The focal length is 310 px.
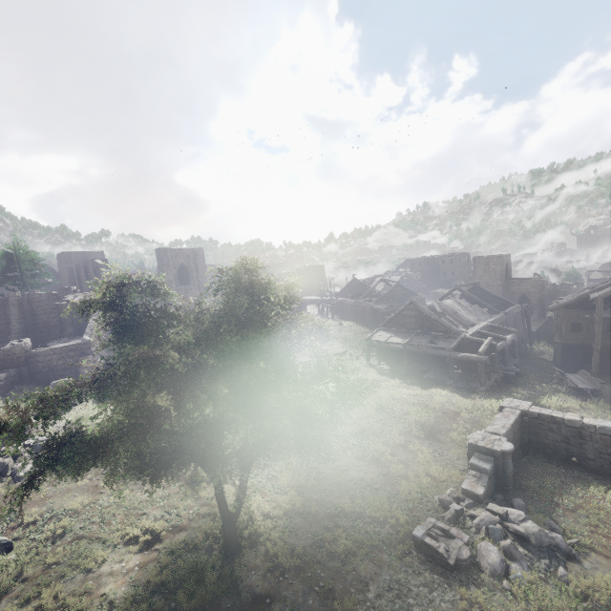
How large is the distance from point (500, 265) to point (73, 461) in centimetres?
6114

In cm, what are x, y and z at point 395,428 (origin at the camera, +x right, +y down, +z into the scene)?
(536, 729, 1816)

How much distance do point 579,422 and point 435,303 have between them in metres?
17.1

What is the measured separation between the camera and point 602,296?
2481 cm

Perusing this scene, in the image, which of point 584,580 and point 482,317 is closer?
point 584,580

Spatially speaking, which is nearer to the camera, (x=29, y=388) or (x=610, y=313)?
(x=29, y=388)

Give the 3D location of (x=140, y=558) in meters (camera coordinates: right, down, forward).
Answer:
(-5.49, 8.45, 10.19)

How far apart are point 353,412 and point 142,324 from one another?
1450 centimetres

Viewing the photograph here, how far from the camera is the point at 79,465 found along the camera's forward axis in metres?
7.68

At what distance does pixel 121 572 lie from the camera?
31.8 feet

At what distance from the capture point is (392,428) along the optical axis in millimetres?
18047

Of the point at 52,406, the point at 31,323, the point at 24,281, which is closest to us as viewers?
the point at 52,406

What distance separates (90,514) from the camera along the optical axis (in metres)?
12.1

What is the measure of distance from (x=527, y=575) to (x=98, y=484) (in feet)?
54.5

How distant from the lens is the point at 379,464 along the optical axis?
602 inches

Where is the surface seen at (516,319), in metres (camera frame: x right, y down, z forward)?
(23.73, 1.55, 34.28)

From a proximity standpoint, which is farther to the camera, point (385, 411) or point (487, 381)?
point (487, 381)

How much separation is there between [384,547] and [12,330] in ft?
127

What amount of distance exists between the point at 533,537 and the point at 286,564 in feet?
27.7

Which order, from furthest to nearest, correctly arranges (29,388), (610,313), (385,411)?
(610,313) → (29,388) → (385,411)

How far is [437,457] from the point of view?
15859 millimetres

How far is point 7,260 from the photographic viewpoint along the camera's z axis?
1380 inches

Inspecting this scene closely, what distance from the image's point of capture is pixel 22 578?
31.2ft
